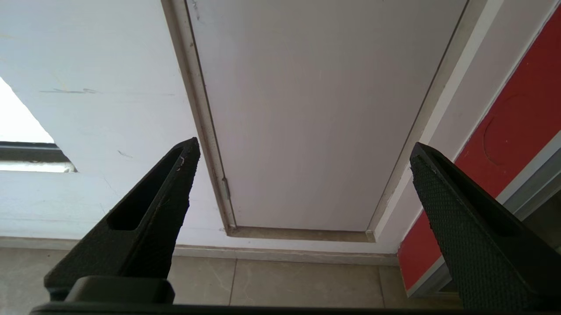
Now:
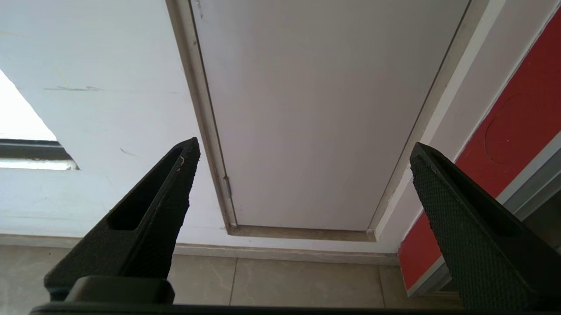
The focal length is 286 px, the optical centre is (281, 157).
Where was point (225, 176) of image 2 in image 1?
[223, 178]
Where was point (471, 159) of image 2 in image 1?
[470, 159]
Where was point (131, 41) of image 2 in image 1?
[127, 43]
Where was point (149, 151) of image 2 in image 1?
[147, 153]
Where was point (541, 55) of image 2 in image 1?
[540, 55]
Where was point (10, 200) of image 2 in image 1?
[8, 203]
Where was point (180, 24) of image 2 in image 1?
[176, 25]
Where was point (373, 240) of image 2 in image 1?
[372, 241]
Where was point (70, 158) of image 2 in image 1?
[68, 160]
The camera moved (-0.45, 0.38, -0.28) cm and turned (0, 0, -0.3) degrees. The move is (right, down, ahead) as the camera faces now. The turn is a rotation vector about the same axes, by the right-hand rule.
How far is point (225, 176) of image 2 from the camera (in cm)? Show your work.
Match in image 1: (223, 178)
Lens distortion: small
Without the rotation = (223, 178) rotated by (0, 0, 0.3) degrees = (223, 178)
Disparity in x = 223 - 225 = -2 px, too small to triangulate
Depth ~ 88.8 cm
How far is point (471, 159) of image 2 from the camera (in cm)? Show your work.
Match in image 1: (470, 159)
Lens distortion: small
Without the rotation = (470, 159) rotated by (0, 0, 0.3) degrees = (470, 160)
Disparity in x = 470 - 471 = -1 px, too small to triangulate
Depth ~ 67.2 cm
